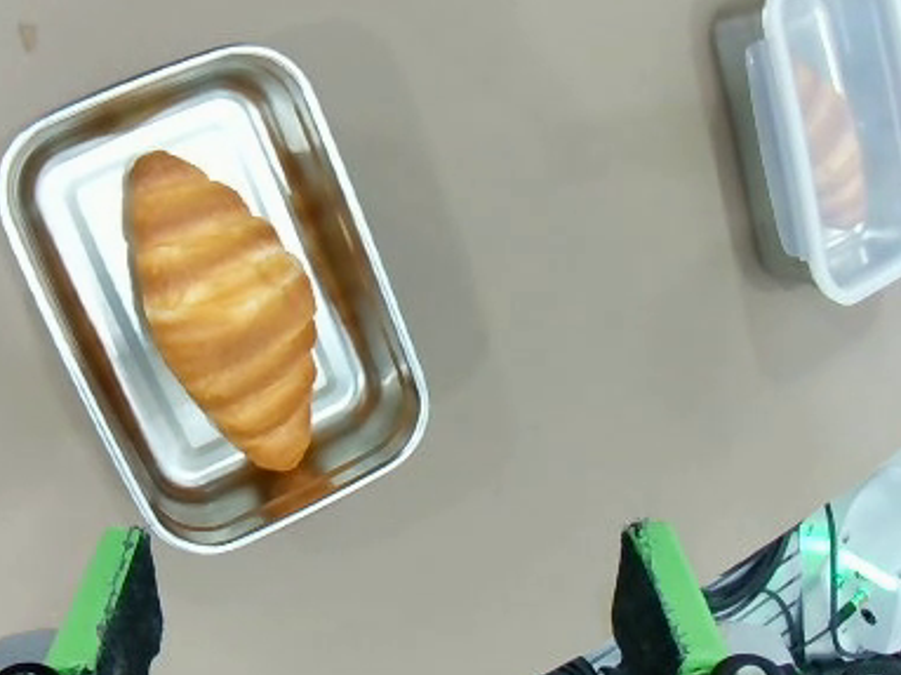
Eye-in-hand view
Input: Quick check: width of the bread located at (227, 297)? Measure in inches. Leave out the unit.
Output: 2.6
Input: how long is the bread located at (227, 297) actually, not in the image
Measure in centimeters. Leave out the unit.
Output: 12.6
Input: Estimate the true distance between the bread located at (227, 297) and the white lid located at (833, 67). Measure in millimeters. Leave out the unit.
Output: 413
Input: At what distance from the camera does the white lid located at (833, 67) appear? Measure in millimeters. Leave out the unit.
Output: 475
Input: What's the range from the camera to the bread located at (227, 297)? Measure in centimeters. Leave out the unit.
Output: 32.8
